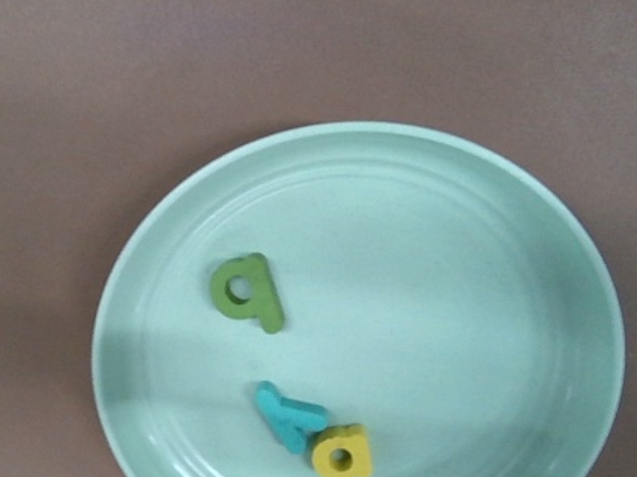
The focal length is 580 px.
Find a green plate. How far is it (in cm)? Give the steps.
Position in the image: (461, 291)
Endpoints: (97, 402), (619, 306)
Size in pixels = sqrt((619 - 97)**2 + (402 - 306)**2) = 531 px
True size ~ 19.4 cm
Depth = focal length * true size / size in pixels = 580 * 19.4 / 531 = 21.2 cm
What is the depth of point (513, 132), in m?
0.207
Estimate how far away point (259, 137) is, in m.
0.216
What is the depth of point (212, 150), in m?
0.220
